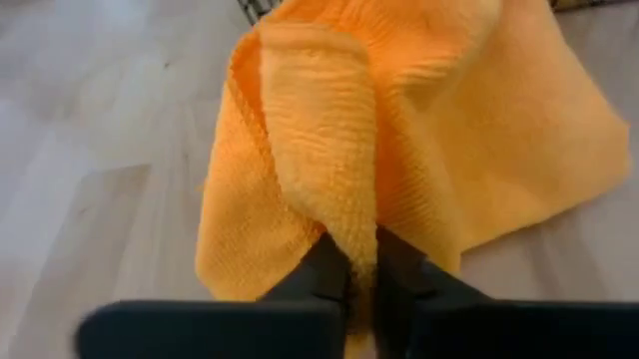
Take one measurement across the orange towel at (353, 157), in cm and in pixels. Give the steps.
Actual size ≈ 15.2 cm
Endpoints: (196, 263), (556, 21)
Size in pixels = √((556 − 196)² + (263 − 21)²) = 434 px
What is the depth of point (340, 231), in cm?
8.2
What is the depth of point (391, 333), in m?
0.072
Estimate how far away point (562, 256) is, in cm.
12.9
